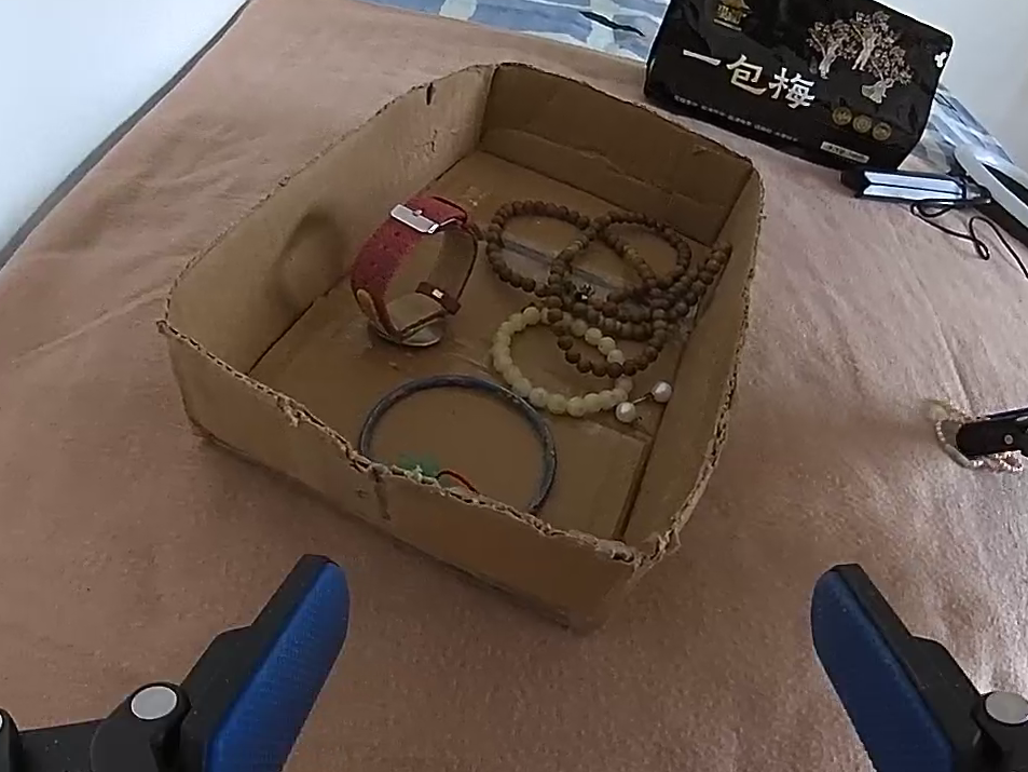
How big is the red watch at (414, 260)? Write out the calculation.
True span ~ 5.7 cm
Opposite edges: (386, 338), (438, 197)
Span in pixels = sqrt((438 - 386)**2 + (338 - 197)**2) = 150 px
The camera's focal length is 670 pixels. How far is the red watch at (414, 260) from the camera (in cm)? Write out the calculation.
Distance from the camera = focal length * true span / span in pixels = 670 * 5.7 / 150 = 25.5 cm
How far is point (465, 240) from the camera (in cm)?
26.5
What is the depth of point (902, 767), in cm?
7.3
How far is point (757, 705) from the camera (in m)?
0.209
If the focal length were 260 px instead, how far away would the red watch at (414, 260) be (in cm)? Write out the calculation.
Distance from the camera = focal length * true span / span in pixels = 260 * 5.7 / 150 = 9.9 cm
